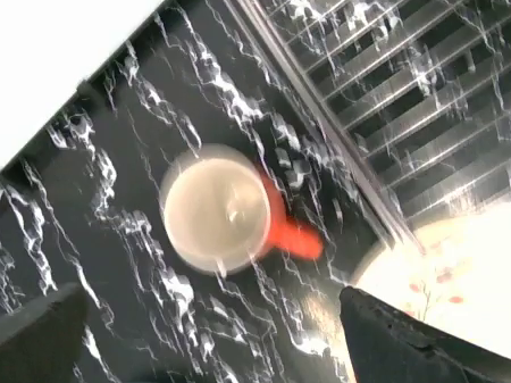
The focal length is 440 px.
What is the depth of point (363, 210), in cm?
38.3
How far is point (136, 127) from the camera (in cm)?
45.8
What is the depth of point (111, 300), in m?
0.477
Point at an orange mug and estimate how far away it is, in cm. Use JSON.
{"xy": [222, 207], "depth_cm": 36.5}
